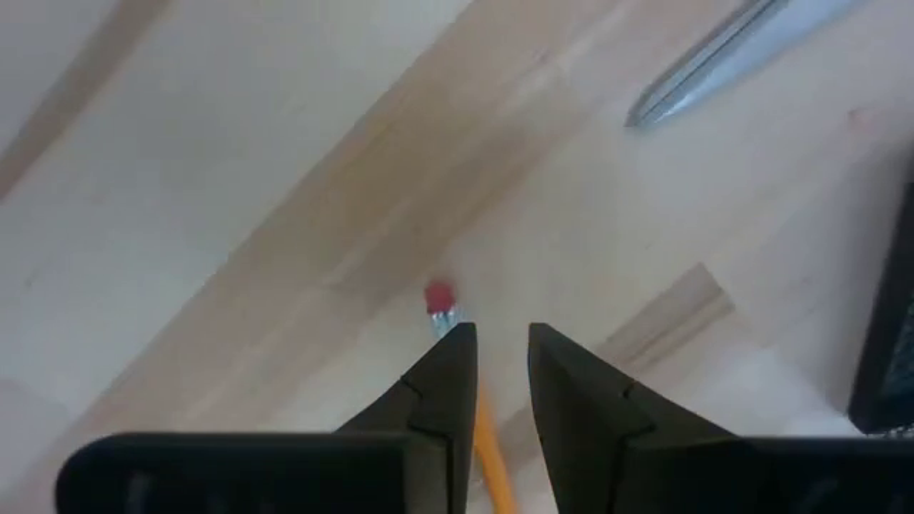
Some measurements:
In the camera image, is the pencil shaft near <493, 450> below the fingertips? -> yes
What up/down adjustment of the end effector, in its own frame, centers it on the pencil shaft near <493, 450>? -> 1.9 in down
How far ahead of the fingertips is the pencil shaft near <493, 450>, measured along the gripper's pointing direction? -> 0.6 in
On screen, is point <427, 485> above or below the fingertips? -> below
